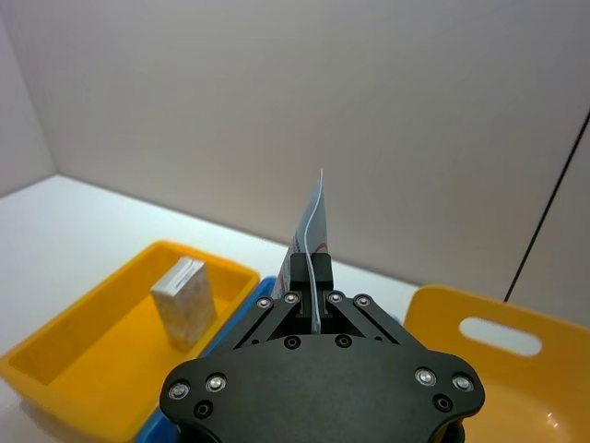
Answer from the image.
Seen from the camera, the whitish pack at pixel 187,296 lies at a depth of 40.3 cm.
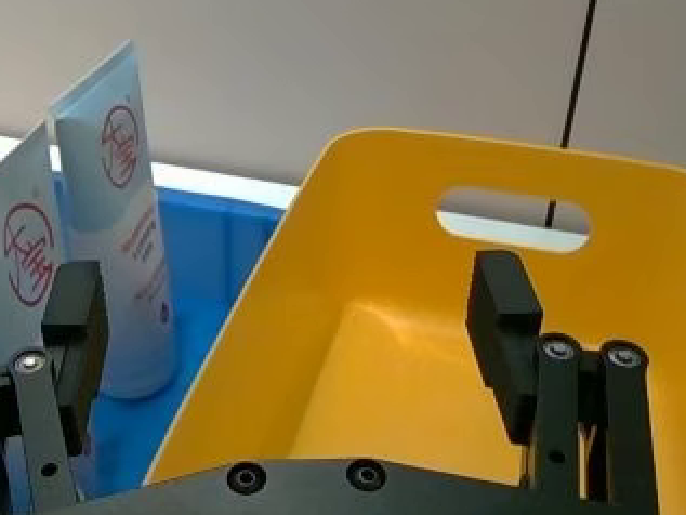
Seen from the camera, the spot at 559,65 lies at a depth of 51.9 cm.
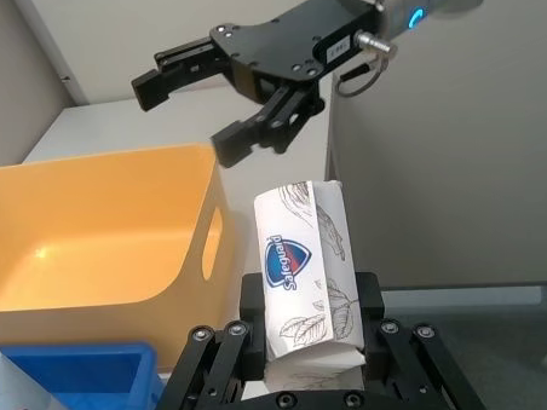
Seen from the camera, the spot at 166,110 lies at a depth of 85.0 cm.
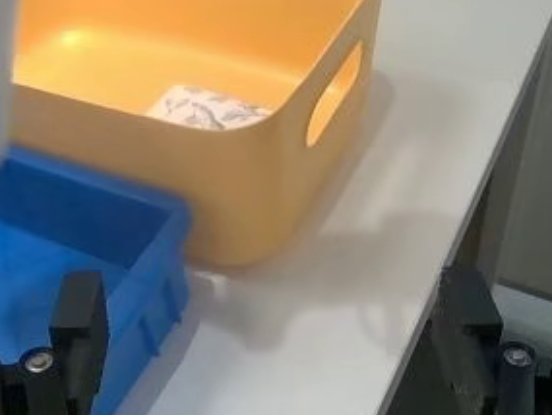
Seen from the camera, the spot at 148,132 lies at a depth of 37.0 cm.
